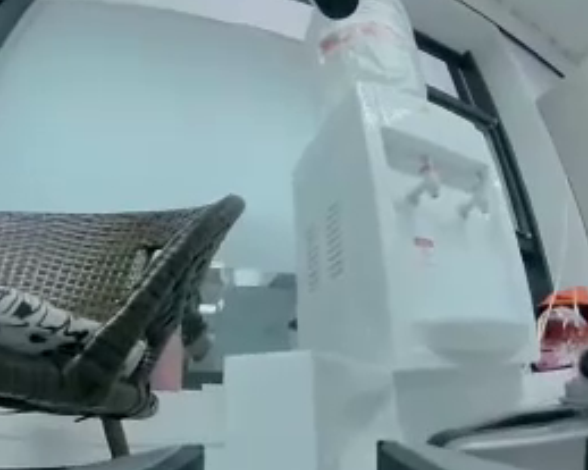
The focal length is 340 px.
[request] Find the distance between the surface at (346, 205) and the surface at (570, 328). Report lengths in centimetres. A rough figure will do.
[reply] 126
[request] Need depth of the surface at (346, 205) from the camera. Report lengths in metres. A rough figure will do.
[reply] 0.49
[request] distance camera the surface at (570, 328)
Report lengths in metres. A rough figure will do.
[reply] 1.11
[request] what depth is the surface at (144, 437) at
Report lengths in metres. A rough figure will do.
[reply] 0.50
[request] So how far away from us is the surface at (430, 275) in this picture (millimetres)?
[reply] 442
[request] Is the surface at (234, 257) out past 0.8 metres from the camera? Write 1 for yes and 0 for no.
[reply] 1
